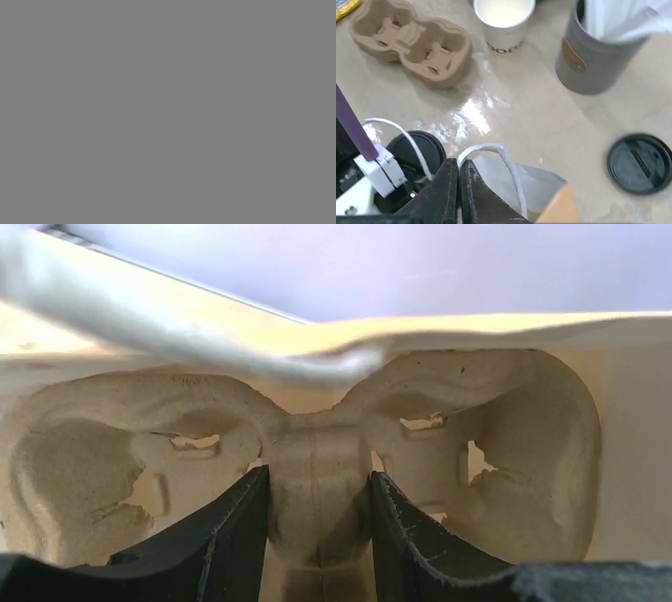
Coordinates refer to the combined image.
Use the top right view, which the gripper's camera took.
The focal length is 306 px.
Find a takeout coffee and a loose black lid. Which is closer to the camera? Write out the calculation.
Takeout coffee: at (416, 159), depth ≈ 39.9 cm
Loose black lid: at (642, 163), depth ≈ 45.8 cm
Depths: 39.9 < 45.8
Closer: takeout coffee
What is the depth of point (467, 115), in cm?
52.6
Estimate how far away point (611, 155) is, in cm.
46.4
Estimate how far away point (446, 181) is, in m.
0.11
